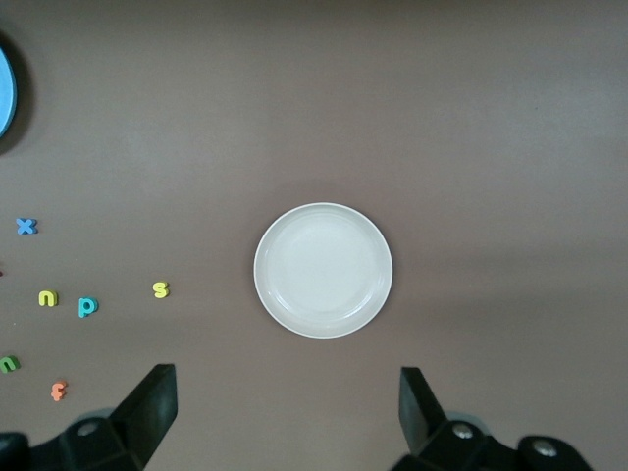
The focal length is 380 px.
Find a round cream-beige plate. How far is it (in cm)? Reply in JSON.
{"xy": [324, 270], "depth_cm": 56.1}
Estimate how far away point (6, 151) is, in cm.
56.4
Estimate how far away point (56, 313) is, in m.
0.593
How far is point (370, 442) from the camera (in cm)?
59.3
